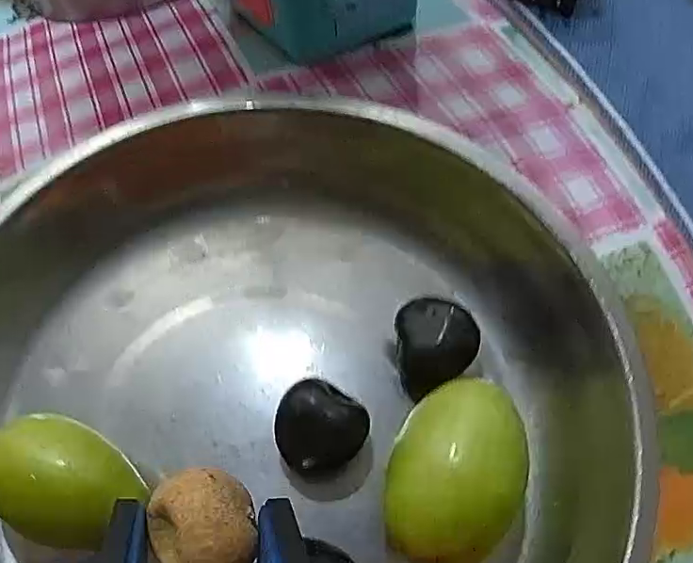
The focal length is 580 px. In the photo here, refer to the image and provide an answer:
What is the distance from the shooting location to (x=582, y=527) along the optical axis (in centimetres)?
14.9

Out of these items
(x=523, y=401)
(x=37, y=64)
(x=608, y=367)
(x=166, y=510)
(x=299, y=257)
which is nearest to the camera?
(x=166, y=510)

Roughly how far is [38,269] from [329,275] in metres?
0.10

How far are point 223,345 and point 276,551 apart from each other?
0.10 metres

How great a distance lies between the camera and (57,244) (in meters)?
0.19

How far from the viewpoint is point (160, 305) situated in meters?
0.20

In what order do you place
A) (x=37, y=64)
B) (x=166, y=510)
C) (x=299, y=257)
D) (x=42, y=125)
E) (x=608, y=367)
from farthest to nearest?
(x=37, y=64) > (x=42, y=125) > (x=299, y=257) > (x=608, y=367) > (x=166, y=510)

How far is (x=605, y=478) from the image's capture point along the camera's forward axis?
15.0 centimetres

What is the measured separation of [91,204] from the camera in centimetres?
19.0

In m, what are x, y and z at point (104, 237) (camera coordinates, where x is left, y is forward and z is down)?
(0.086, 0.196, -0.017)

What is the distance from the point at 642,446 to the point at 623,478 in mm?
10

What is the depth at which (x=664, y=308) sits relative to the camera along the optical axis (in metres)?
0.20

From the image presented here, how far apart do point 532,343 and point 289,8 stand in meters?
0.16

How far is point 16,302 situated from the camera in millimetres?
179

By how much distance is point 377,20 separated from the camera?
0.24m

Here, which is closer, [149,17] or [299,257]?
[299,257]

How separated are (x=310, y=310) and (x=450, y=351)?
0.169 feet

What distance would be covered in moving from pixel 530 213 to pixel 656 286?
0.07m

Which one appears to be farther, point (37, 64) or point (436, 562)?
point (37, 64)

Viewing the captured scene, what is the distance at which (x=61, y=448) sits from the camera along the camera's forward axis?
13.6cm

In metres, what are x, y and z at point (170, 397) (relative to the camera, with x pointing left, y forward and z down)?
(0.057, 0.180, 0.038)

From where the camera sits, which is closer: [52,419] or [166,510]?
[166,510]

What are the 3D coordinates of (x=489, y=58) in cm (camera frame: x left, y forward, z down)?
(-7.2, 25.5, -10.5)
